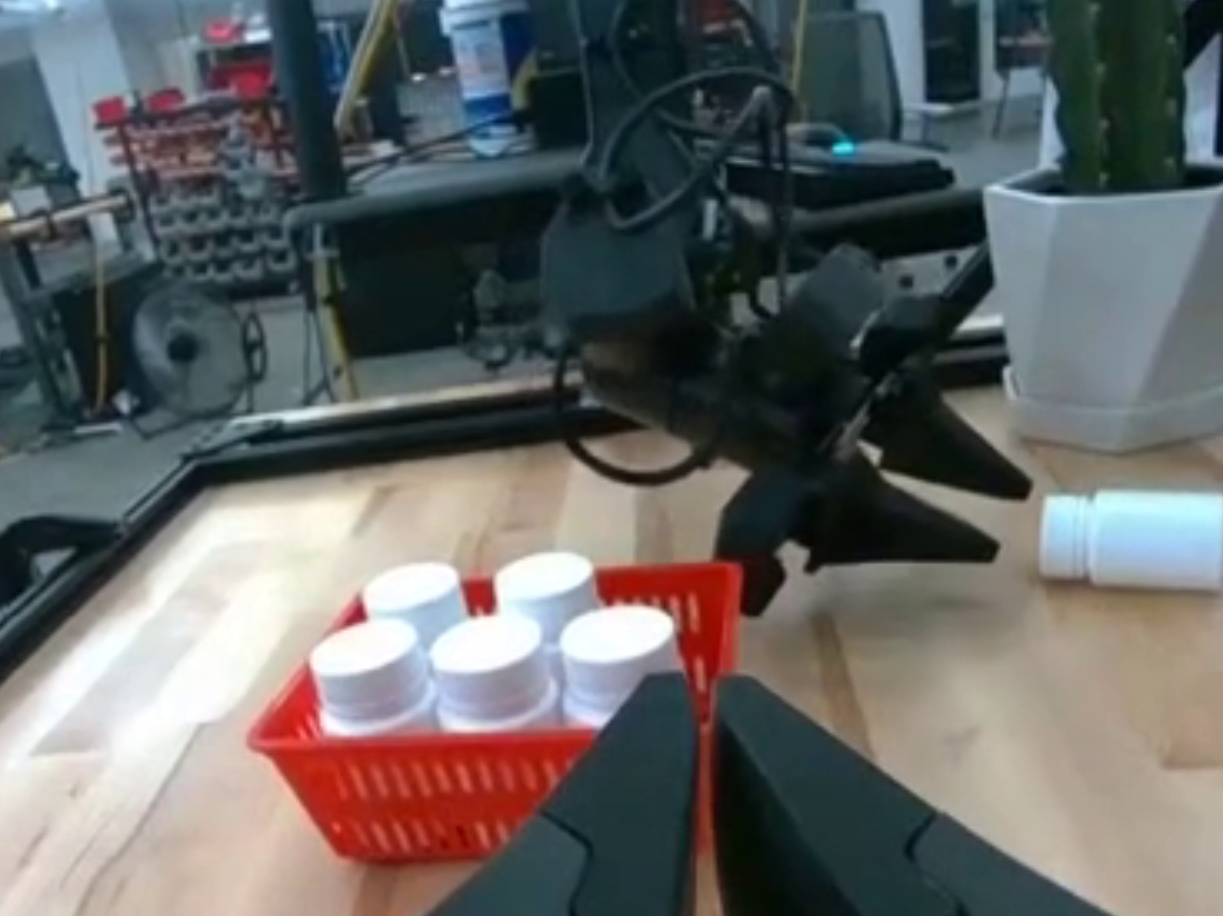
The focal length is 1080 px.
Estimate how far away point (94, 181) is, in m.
3.67
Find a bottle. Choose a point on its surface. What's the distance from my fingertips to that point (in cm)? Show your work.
Where the fingertips would meet: pixel (703, 721), depth: about 11.0 cm
Bottle: pixel (1138, 541), depth: about 42.4 cm
Ahead = object depth - fingertip depth = 42.4 - 11.0 = 31.4 cm
Right of the fingertips: about 20.1 cm
Down from the fingertips: about -1.6 cm
Straight-line distance = sqrt(ahead^2 + right^2 + down^2) = sqrt(31.4^2 + 20.1^2 + (-1.6)^2) = 37.3 cm
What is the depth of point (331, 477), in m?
0.69
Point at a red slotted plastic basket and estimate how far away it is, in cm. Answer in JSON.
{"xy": [411, 794], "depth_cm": 33.4}
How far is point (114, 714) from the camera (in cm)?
46.6
